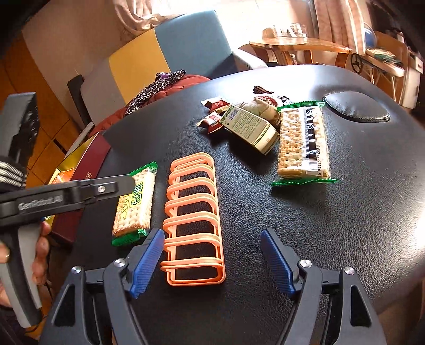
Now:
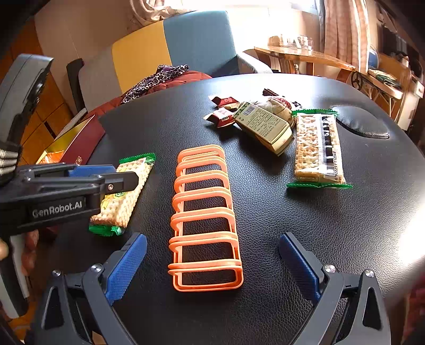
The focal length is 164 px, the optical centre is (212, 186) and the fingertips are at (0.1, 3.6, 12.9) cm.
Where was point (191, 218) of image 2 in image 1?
[178, 222]
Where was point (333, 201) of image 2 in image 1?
[320, 196]
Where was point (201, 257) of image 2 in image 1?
[191, 255]
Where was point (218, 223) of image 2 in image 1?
[205, 225]
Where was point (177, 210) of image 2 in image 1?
[170, 215]
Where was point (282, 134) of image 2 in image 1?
[264, 134]
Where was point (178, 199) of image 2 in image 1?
[169, 206]
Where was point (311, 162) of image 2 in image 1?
[293, 159]
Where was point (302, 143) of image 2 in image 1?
[285, 140]
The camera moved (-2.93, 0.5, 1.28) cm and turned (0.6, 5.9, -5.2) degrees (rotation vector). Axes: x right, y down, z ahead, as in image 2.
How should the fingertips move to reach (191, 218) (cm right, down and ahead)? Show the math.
Same point in image 1: (178, 222)
Lens distortion: small
Corrected for the turn = (178, 222) rotated by (-0.6, -5.9, 5.2) degrees = (157, 221)
Shift in x = 157 - 191 = -34 px
Pixels from centre = 157 - 212 = -55 px
Depth = (focal length × move right - pixels from centre × move ahead) / shift = (164 × (-2.93) - (-55) × 1.28) / (-34) = (-480.52 - (-70.4)) / (-34) = -410.12 / (-34) = 12.1 cm
Right of the camera = (x - centre x) × depth / focal length = (191 - 212) × 12.1 / 164 = -1.5 cm
Down from the camera = (y - centre y) × depth / focal length = (218 - 186) × 12.1 / 164 = 2.4 cm
From the fingertips = (right, down, depth) - fingertips = (-1.5, 2.4, 12.1) - (0.1, 3.6, 12.9) = (-1.6, -1.2, -0.8) cm
Between the fingers? maybe
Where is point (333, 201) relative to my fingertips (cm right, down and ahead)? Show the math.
Same point in image 1: (320, 196)
Lens distortion: too large to triangulate
Estimated depth ≈ 12.4 cm
Right of the camera ≈ 11.6 cm
Down from the camera ≈ 1.4 cm
From the fingertips = (right, down, depth) - fingertips = (11.6, 1.4, 12.4) - (0.1, 3.6, 12.9) = (11.5, -2.2, -0.5) cm
Between the fingers? no
